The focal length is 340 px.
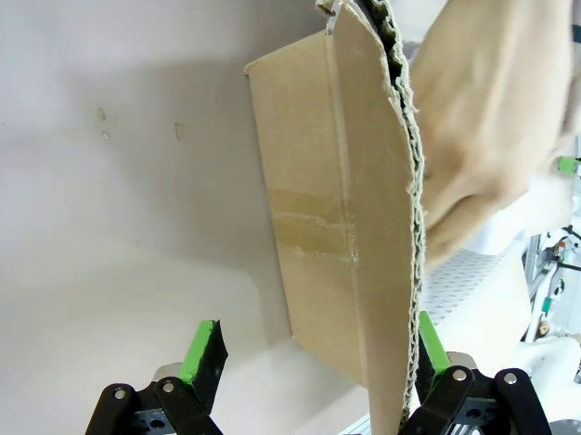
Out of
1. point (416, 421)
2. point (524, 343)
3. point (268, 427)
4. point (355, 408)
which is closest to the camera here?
point (416, 421)

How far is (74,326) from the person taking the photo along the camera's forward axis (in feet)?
0.65

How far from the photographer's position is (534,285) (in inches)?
56.92

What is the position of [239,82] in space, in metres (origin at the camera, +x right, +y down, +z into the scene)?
(-0.039, -0.105, 0.246)

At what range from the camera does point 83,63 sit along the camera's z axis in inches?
6.98

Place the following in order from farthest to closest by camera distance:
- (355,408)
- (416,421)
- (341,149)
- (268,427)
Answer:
(355,408)
(268,427)
(341,149)
(416,421)

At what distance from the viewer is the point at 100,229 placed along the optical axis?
0.20m

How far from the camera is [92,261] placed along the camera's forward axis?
0.20m

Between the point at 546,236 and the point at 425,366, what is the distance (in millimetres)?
1771

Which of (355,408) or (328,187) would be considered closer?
(328,187)

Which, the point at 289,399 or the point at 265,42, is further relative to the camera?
the point at 289,399

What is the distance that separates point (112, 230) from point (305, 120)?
0.15m

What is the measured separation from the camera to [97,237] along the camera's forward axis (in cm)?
20.3

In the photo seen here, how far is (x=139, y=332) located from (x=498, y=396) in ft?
0.77

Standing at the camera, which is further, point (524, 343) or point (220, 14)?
point (524, 343)

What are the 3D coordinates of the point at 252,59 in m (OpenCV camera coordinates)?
(-0.030, -0.126, 0.248)

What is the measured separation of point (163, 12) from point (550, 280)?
2.18 metres

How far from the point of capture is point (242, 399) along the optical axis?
0.29m

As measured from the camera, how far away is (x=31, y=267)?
0.580 ft

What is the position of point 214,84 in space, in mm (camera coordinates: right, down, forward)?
(-56, -99, 235)

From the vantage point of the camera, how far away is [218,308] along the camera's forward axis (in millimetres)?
266

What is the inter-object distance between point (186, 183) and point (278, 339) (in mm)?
171
